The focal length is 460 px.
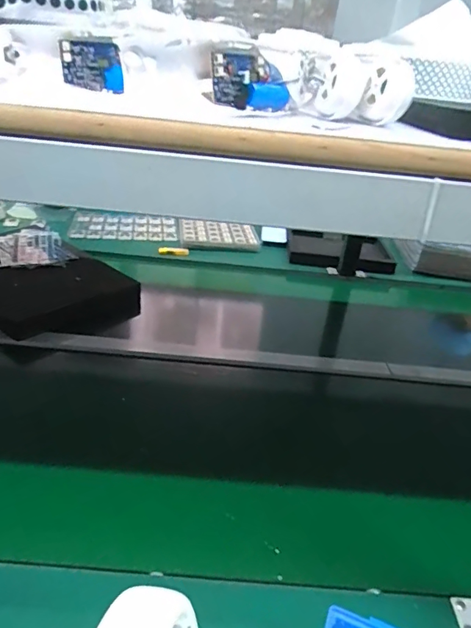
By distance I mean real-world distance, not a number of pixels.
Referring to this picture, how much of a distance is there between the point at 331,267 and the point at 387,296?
0.184 meters

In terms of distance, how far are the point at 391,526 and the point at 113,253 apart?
1001 mm

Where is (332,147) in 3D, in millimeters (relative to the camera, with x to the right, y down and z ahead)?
(59, -101, 280)

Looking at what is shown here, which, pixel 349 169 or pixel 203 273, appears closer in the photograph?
pixel 349 169

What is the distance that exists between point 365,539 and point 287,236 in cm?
100.7

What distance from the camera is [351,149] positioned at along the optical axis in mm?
281

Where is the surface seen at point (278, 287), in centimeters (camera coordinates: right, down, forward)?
(12.7, -7.8, 135.9)

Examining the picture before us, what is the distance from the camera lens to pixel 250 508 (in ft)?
1.923

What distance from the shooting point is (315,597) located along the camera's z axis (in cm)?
48.8

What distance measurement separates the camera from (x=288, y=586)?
50.3 cm

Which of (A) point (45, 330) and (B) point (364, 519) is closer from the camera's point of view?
(B) point (364, 519)

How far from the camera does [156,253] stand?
4.368ft

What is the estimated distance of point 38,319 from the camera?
89.6 cm

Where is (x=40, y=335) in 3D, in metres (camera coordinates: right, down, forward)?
(-0.381, 0.041, 0.902)

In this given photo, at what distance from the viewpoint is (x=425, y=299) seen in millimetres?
1362

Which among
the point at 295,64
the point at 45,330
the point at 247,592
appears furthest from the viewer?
the point at 45,330

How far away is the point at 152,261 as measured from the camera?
1.312 metres

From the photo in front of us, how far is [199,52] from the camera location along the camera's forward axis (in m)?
0.328

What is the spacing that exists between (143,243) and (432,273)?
2.852 ft

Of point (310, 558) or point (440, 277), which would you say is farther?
point (440, 277)

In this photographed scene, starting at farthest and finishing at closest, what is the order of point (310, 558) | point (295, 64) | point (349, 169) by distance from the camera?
point (310, 558) > point (295, 64) > point (349, 169)

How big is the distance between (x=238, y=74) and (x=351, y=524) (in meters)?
0.525

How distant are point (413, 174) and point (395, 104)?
11.7cm
